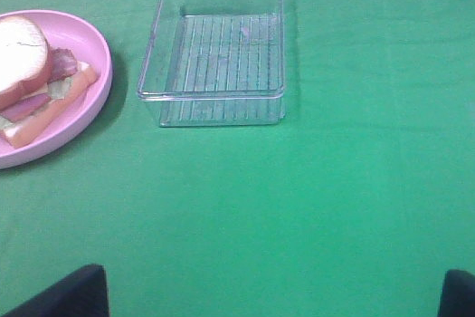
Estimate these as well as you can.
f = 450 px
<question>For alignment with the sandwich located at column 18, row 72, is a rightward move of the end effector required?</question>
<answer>no</answer>
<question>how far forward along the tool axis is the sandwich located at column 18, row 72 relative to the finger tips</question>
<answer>33.0 cm more.</answer>
